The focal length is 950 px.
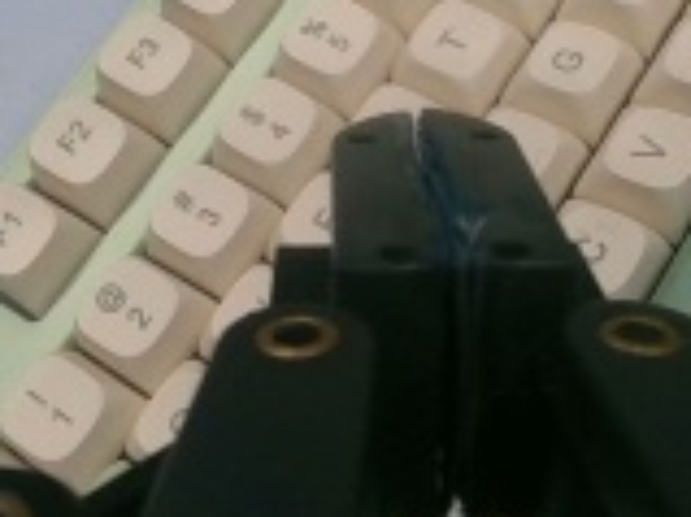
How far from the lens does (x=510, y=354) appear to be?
87 mm

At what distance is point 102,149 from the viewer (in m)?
0.16

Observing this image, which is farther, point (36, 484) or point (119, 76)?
point (119, 76)

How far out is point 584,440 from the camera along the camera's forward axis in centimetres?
7.5

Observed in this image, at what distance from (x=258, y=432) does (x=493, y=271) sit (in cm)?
2.8

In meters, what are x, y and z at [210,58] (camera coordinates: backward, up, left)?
(-0.167, 0.035, 0.024)

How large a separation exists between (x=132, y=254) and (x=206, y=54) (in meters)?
0.04

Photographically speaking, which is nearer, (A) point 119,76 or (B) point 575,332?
(B) point 575,332

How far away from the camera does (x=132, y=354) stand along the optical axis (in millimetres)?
144

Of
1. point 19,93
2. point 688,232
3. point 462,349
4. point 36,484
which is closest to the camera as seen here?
point 36,484

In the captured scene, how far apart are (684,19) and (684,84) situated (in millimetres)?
16

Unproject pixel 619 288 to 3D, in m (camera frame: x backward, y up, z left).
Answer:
(-0.133, -0.004, -0.039)

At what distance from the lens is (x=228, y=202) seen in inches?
5.96

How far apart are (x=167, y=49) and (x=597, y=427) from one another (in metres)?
0.12

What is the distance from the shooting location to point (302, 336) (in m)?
0.08

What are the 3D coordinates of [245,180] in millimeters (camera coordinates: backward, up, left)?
(-157, 13, 16)

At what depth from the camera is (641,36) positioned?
0.499 feet

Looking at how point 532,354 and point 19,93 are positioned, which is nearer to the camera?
point 532,354

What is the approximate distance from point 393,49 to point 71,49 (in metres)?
0.10

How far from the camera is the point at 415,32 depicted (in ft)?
0.52

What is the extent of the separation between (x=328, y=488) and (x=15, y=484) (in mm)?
22

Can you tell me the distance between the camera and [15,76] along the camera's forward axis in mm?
228

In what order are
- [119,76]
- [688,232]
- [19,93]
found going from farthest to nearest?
[19,93] > [119,76] > [688,232]
